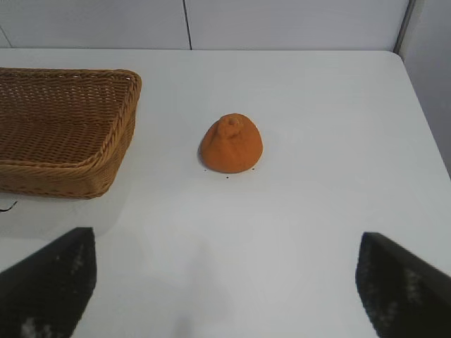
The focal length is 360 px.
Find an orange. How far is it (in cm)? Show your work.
Location: (232, 144)
Edges: (209, 169), (254, 124)
Apparent span = sqrt((254 - 209)^2 + (169 - 124)^2) = 64 px
Actual span ≈ 8.4 cm
Depth = focal length * actual span / apparent span = 360 * 8.4 / 64 = 47.2 cm
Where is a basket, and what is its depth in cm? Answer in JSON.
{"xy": [113, 134], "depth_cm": 41.8}
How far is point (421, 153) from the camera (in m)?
0.490
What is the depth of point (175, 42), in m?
0.699
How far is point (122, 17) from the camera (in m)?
0.671
